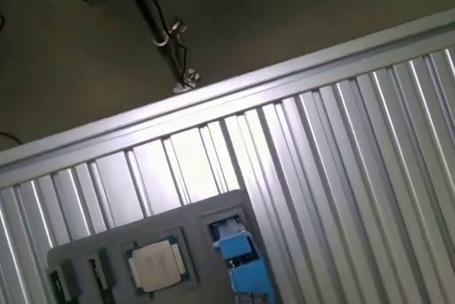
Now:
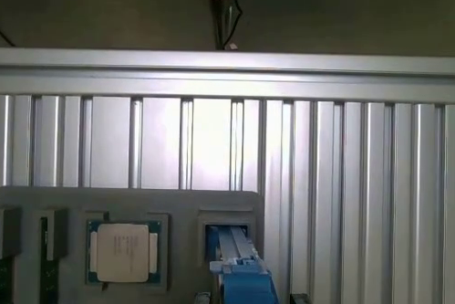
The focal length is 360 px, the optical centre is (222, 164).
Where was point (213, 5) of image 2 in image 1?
[161, 49]
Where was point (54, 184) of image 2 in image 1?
[88, 234]
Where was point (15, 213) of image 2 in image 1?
[68, 264]
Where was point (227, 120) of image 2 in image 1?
[200, 143]
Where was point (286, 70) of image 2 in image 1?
[231, 91]
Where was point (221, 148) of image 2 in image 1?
[202, 165]
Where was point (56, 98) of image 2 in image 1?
[68, 170]
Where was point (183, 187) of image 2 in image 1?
[185, 203]
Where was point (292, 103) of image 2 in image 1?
[243, 114]
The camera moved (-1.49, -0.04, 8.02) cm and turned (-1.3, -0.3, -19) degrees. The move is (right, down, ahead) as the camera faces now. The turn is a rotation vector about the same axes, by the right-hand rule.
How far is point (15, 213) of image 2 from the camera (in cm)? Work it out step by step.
In image 1: (68, 264)
Lens distortion: small
Corrected for the turn = (68, 264) rotated by (1.3, 0.3, 19) degrees = (48, 200)
Disparity in x = 48 − 15 = 33 px
Pixels from centre = 48 − 222 = -174 px
Depth = (focal length × move right − pixels from centre × move ahead) ÷ disparity = (360 × (-1.49) − (-174) × 8.02) ÷ 33 = (-536.4 − (-1395.48)) ÷ 33 = 859.08 ÷ 33 = 26.0 cm
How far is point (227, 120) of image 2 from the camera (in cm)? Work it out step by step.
In image 1: (200, 143)
Lens distortion: small
Corrected for the turn = (200, 143) rotated by (1.3, 0.3, 19) degrees = (211, 129)
Disparity in x = 211 − 227 = -16 px
Pixels from centre = 211 − 222 = -11 px
Depth = (focal length × move right − pixels from centre × move ahead) ÷ disparity = (360 × (-1.49) − (-11) × 8.02) ÷ (-16) = (-536.4 − (-88.22)) ÷ (-16) = -448.18 ÷ (-16) = 28.0 cm
